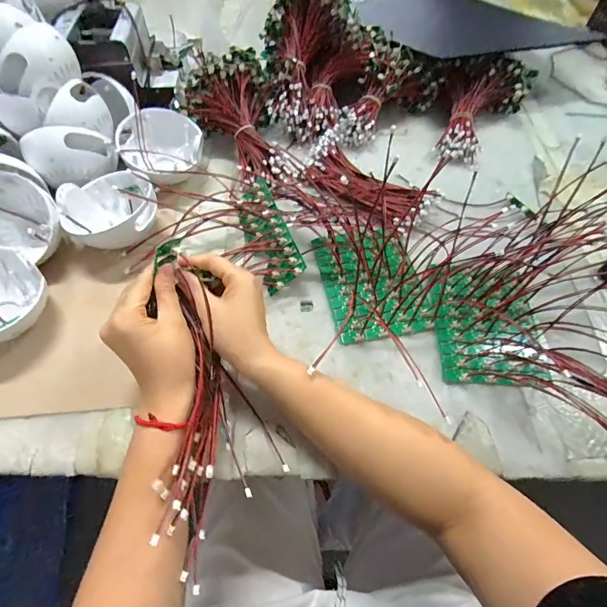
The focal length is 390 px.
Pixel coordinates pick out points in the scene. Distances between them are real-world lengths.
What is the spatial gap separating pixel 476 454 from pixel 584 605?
0.512 ft

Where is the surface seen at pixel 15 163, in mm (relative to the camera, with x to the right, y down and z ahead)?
(-351, -171, 471)

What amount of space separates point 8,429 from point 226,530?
293 mm

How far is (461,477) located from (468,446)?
3.65 inches

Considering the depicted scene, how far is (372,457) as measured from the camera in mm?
339

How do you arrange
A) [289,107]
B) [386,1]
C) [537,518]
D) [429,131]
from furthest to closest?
[386,1], [429,131], [289,107], [537,518]

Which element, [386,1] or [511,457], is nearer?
[511,457]

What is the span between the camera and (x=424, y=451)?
33.6cm

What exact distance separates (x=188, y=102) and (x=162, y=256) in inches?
13.40

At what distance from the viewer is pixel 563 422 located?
0.437 meters

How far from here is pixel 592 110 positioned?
29.59 inches

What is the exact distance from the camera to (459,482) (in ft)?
1.062

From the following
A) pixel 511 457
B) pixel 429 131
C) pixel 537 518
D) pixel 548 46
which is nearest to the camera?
pixel 537 518

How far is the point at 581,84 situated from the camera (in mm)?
848

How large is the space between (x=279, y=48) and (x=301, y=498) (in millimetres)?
740

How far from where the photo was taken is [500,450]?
0.411 meters

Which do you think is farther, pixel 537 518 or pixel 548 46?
pixel 548 46

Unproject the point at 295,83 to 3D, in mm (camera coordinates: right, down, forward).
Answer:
(-12, -347, 611)

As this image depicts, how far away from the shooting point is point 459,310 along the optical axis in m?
0.491

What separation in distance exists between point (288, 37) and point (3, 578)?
106.8 cm

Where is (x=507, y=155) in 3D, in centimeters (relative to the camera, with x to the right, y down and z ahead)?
(35.0, -25.4, 66.5)

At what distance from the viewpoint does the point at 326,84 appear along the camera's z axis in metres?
0.639

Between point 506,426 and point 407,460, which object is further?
point 506,426
